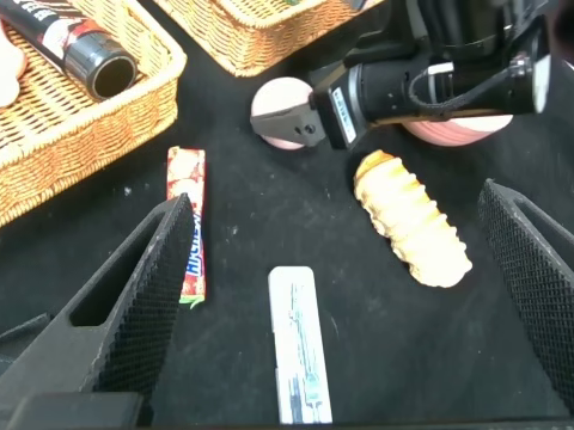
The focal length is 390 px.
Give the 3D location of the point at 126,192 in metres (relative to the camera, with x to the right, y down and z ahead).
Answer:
(-0.127, -0.018, 0.312)

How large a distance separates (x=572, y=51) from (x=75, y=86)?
0.366 m

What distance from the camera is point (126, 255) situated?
92 millimetres

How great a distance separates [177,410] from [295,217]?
0.175 meters

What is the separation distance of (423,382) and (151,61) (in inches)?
13.73

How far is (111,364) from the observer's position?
0.071 metres

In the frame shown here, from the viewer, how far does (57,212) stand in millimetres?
290

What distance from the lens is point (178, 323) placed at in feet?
0.921

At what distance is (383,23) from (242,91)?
26.1 centimetres

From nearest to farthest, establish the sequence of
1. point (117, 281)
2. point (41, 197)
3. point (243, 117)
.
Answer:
1. point (117, 281)
2. point (41, 197)
3. point (243, 117)

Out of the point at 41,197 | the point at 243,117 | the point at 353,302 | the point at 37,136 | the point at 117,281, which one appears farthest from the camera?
the point at 243,117

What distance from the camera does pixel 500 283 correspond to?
0.384 meters

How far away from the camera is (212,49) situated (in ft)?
1.293

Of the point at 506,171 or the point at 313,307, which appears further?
the point at 506,171

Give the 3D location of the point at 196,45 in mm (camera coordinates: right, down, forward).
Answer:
(-92, -174, 399)

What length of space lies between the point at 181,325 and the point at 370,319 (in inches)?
6.02

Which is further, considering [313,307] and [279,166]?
[279,166]

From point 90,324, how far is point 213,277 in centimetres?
22.8

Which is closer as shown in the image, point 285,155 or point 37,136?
point 37,136

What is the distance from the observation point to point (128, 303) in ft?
0.259

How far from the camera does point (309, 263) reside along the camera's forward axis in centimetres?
33.1

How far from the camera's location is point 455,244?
34.7 cm

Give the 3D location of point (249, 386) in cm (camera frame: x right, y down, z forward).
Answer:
(-2.6, 12.1, 27.4)
